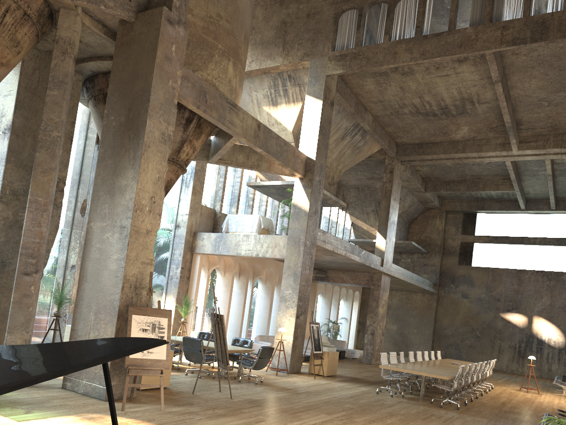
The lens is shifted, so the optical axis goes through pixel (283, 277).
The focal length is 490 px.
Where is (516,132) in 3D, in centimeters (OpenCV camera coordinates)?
(836, -521, 1739)

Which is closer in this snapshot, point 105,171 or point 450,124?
point 105,171

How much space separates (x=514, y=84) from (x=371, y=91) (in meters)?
4.32

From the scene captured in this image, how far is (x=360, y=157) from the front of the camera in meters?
20.3

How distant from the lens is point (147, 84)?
7975 millimetres

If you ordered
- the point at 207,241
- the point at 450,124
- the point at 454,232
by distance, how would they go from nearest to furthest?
the point at 207,241, the point at 450,124, the point at 454,232

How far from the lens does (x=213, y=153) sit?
1343cm

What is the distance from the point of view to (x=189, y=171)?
654 inches

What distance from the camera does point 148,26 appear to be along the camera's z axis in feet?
26.7

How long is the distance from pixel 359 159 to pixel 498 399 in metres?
11.0

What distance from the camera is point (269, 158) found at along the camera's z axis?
42.2 feet

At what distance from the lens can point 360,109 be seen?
17.1 metres

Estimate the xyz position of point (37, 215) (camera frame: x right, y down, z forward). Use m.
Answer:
(-4.03, -1.03, 7.99)

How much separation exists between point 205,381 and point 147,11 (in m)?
7.26

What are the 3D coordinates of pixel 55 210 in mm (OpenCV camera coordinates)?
(-4888, -1453, 10438)

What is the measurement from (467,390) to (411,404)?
3.53 m

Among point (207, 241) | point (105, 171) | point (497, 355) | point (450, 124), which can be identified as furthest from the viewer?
point (497, 355)

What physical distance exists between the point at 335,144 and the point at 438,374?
10584 mm

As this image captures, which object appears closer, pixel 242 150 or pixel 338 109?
pixel 242 150

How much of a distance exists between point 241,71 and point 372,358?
41.8 ft

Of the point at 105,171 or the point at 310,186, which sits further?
the point at 310,186

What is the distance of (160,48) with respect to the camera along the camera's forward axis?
7.99 meters

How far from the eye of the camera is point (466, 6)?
701 inches
